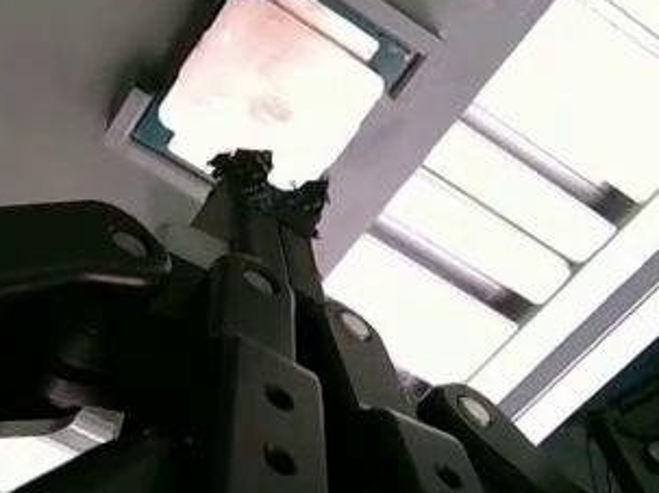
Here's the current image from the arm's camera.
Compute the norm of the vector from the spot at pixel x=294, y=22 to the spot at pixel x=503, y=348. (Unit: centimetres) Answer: Around 12.8 centimetres, point to point.
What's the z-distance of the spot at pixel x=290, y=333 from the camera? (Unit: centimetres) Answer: Roughly 11.4 centimetres.
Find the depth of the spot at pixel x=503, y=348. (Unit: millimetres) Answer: About 276 millimetres.
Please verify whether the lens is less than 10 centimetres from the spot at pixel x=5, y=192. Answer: No
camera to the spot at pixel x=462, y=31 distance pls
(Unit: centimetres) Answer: The depth is 21.8 centimetres.
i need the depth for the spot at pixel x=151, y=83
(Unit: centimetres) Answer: Depth: 21.6 centimetres.
